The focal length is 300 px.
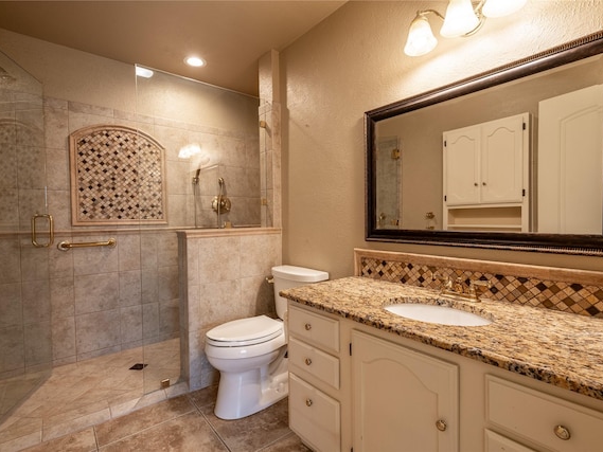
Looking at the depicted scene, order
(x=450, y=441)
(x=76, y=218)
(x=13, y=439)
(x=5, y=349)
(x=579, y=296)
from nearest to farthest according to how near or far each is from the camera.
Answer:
(x=450, y=441), (x=579, y=296), (x=13, y=439), (x=5, y=349), (x=76, y=218)

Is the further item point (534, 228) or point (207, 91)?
point (207, 91)

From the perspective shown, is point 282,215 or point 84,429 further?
point 282,215

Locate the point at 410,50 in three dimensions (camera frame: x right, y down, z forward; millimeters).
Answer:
(508, -823, 1420)

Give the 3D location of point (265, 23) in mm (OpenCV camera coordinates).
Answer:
(-251, -1391, 2060)

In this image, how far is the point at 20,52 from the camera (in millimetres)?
2155

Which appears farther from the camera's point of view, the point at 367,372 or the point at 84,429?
the point at 84,429

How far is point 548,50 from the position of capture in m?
1.14

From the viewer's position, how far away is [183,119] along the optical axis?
105 inches

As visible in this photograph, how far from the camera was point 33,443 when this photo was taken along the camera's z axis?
1526 millimetres

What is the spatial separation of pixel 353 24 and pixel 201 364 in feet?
7.95

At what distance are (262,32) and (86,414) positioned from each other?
8.90ft

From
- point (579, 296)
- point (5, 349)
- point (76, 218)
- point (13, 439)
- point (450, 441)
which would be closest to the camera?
point (450, 441)

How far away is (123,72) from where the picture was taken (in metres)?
2.56

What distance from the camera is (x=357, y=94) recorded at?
1833 millimetres

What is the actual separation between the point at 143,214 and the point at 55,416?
149 centimetres

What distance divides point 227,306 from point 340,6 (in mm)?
2145

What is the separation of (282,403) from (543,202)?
1.77 m

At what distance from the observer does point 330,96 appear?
200cm

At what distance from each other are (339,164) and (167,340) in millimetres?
2147

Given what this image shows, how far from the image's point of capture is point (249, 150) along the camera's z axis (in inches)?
102

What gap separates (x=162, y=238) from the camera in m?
2.36

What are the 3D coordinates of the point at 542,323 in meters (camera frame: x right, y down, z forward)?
(0.79, 0.32, 1.00)
